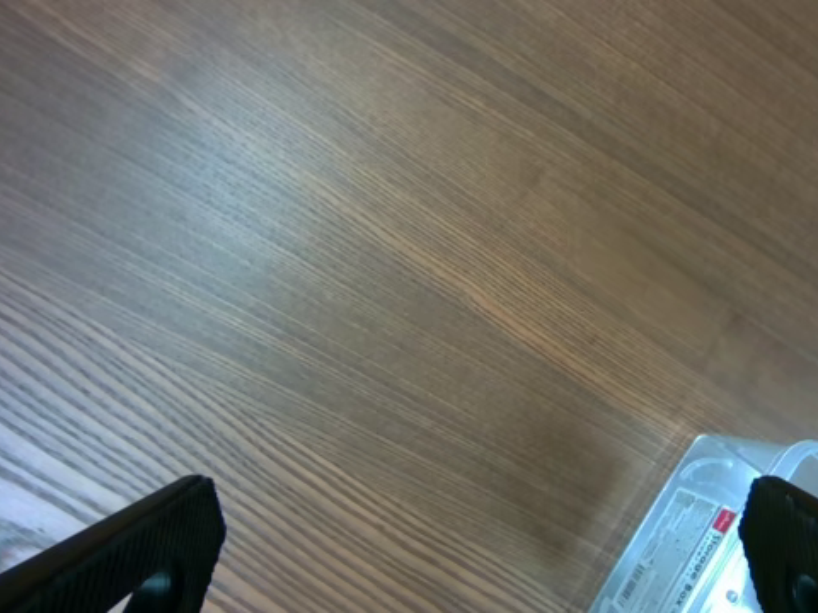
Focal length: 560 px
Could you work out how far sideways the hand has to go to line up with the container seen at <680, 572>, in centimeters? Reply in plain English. For the container seen at <680, 572>: 9.5 cm right.
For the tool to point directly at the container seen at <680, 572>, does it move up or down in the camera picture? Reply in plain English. The answer is down.
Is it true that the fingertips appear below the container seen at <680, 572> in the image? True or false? False.
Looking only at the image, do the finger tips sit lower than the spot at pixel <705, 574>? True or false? False.
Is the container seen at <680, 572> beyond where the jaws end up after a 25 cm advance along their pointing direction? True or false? false
